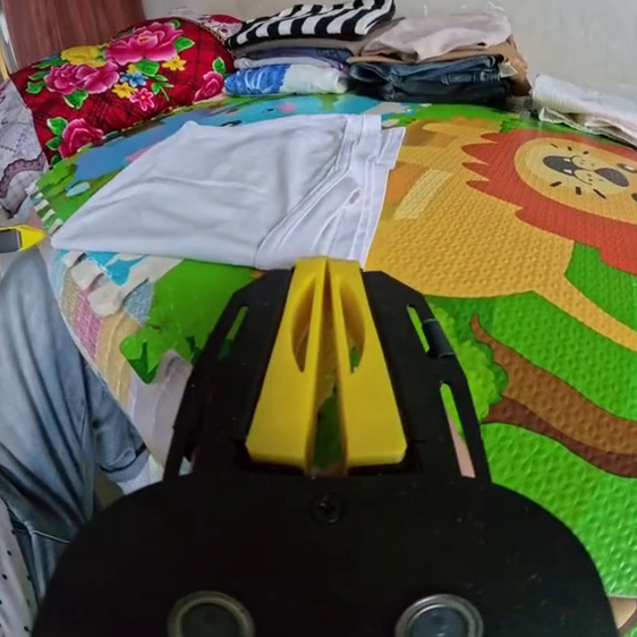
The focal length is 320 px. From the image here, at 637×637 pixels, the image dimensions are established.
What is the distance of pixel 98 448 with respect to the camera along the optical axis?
70.9 cm

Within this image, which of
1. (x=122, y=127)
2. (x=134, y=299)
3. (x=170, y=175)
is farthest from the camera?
(x=122, y=127)

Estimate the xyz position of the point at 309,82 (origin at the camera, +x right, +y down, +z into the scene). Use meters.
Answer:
(-0.032, -0.732, 0.816)

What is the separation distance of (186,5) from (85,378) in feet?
6.63

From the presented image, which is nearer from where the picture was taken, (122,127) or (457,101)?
(457,101)

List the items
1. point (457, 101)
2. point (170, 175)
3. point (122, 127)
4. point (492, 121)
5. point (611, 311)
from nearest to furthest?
point (611, 311)
point (170, 175)
point (492, 121)
point (457, 101)
point (122, 127)

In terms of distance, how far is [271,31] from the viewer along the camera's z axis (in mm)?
758

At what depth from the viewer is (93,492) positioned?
0.58m

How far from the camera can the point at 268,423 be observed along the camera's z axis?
0.227ft

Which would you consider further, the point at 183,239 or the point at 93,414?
the point at 93,414

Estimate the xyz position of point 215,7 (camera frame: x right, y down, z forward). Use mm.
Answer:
(-581, -1631, 1121)

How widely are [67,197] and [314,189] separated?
24.89 inches

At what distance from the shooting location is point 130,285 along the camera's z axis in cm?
30.7

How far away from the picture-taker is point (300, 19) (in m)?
0.73

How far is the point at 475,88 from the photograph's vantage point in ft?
1.97

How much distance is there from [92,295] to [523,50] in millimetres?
1389

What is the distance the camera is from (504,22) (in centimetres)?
62.4

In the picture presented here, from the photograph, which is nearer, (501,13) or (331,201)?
(331,201)

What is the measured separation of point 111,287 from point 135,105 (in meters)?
1.00

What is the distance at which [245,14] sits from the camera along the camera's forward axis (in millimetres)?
1096

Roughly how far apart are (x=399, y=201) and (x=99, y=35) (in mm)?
2270

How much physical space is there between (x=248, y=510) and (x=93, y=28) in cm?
243.7

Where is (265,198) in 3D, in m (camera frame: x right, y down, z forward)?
(-0.061, -0.133, 0.337)
